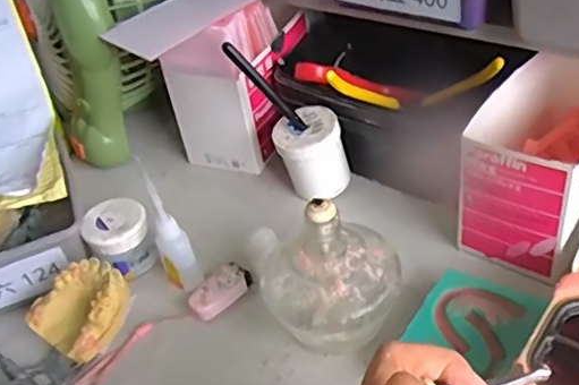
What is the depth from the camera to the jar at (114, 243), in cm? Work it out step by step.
Opposite edges: (100, 202), (142, 274)
True span parallel to the image plane ~ 6.6 cm
Span in pixels = sqrt((142 - 100)**2 + (274 - 202)**2) = 83 px
Focal length ~ 640 px
Depth = focal length * true span / span in pixels = 640 * 6.6 / 83 = 50.9 cm
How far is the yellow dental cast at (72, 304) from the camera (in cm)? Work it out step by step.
Opposite edges: (115, 268), (52, 346)
True span parallel to the image plane ~ 7.1 cm
Span in pixels = sqrt((115 - 52)**2 + (346 - 268)**2) = 100 px
Depth = focal length * true span / span in pixels = 640 * 7.1 / 100 = 45.4 cm
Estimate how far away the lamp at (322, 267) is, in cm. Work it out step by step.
Opposite edges: (254, 230), (368, 343)
True span parallel to the image plane ~ 10.4 cm
Span in pixels = sqrt((368 - 254)**2 + (343 - 230)**2) = 161 px
Depth = focal length * true span / span in pixels = 640 * 10.4 / 161 = 41.3 cm
